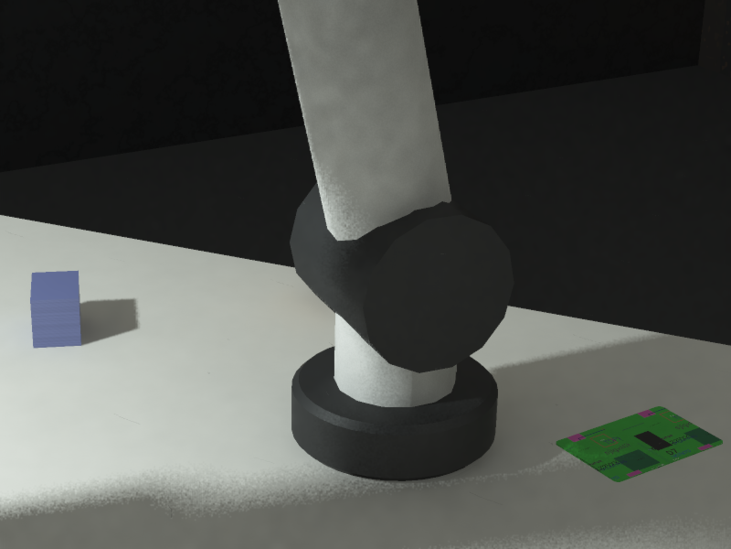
closer: pixel (38, 283) or pixel (329, 464) = Pixel (329, 464)
the block at (56, 309) observed depth = 102 centimeters
depth to pixel (82, 457) = 90 centimeters
farthest of the card at (639, 443) and pixel (83, 20) = Pixel (83, 20)
camera range to pixel (483, 154) = 380 centimeters
pixel (338, 41) camera distance = 79 centimeters
pixel (126, 183) depth estimate = 355 centimeters
